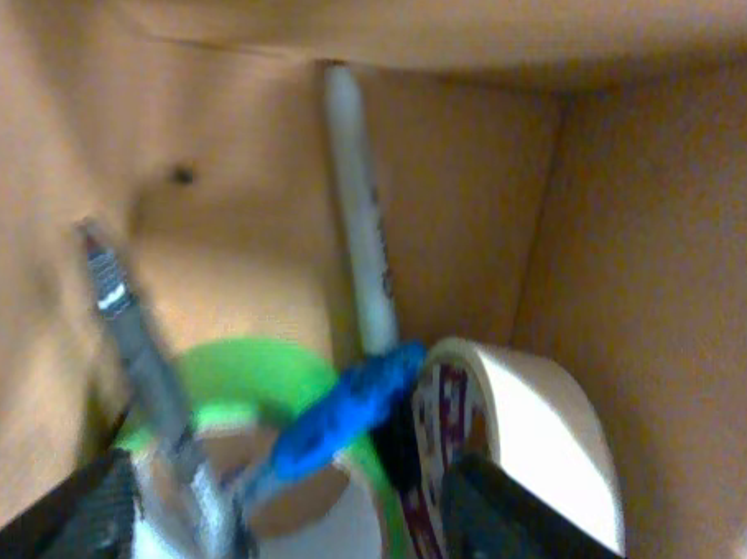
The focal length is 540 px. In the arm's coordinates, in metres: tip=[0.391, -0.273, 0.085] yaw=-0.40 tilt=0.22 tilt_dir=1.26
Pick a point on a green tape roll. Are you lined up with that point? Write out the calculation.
Green tape roll: at (255, 378)
Where the gripper would land: (301, 327)
Offset right in the picture ≈ -0.013 m
Offset up in the picture ≈ -0.005 m
Picture right, in the arm's axes = (cos(yaw), sin(yaw)) = (cos(-0.40), sin(-0.40)) = (0.921, -0.389)
Picture up, in the arm's axes = (-sin(yaw), cos(yaw)) = (0.389, 0.921)
Move = offset right × picture right + offset up × picture up = -0.013 × (0.921, -0.389) + (-0.005) × (0.389, 0.921) = (-0.014, 0.000) m
Goal = tip + move = (0.391, -0.273) + (-0.014, 0.000) = (0.377, -0.273) m
Length of the move = √((-0.014)² + 0.000²) = 0.014 m
Lined up (within 0.02 m)? 0.014 < 0.02, so yes
